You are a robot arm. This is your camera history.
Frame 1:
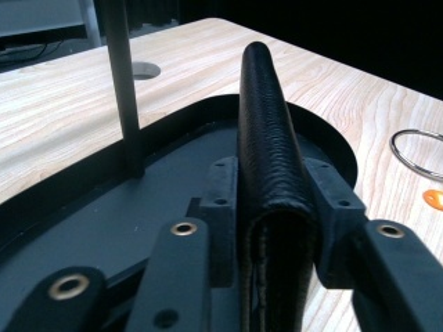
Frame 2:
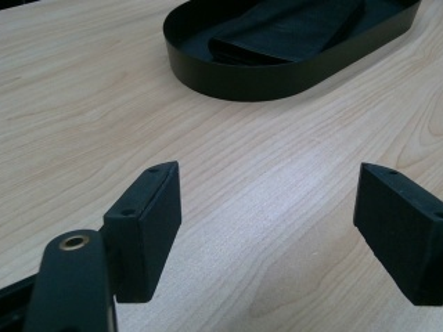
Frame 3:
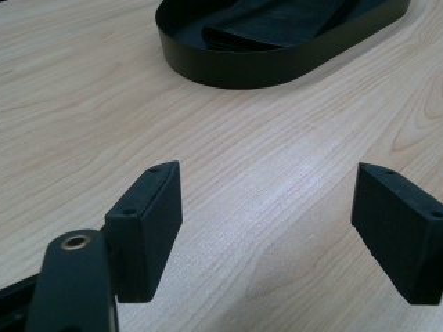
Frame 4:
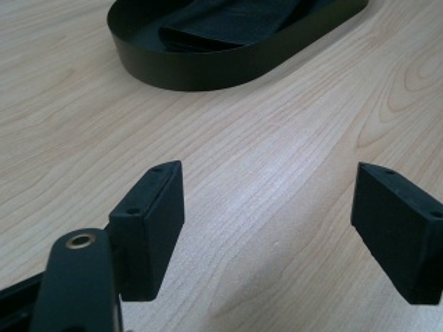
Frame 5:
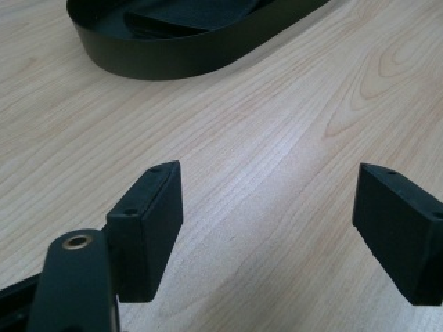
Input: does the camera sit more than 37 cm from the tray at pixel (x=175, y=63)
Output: no
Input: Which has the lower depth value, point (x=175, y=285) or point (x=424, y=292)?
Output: point (x=424, y=292)
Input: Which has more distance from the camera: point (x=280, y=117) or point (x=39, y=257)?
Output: point (x=280, y=117)
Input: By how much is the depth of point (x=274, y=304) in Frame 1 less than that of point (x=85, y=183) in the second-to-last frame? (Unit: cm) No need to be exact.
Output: 9 cm
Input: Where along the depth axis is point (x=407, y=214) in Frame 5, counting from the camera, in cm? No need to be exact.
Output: 7 cm
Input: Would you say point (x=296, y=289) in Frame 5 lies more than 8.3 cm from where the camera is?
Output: yes
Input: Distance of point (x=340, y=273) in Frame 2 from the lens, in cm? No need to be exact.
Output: 14 cm
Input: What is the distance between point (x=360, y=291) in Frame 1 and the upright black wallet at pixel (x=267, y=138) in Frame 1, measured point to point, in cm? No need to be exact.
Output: 5 cm
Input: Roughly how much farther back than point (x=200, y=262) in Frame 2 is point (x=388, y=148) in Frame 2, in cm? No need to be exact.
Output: 4 cm
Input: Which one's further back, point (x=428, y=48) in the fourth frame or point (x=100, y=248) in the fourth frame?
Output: point (x=428, y=48) in the fourth frame
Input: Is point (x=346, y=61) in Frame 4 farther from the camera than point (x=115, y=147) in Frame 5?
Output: yes
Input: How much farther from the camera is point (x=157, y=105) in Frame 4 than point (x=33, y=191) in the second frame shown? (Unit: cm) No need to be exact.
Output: 3 cm
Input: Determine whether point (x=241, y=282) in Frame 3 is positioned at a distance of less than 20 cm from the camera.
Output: yes
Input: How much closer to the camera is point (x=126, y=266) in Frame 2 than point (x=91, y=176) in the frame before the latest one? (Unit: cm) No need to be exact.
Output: 11 cm
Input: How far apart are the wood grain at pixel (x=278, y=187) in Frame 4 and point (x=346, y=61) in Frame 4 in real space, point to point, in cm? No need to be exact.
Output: 14 cm
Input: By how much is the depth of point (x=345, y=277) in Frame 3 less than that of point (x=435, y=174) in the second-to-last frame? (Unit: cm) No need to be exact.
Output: 3 cm
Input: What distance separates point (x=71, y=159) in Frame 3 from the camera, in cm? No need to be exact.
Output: 20 cm
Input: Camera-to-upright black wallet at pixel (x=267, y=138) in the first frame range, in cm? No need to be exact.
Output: 10 cm
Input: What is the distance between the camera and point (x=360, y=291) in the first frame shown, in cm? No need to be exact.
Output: 7 cm
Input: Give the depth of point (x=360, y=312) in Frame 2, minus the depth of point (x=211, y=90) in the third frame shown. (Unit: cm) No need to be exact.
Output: -11 cm
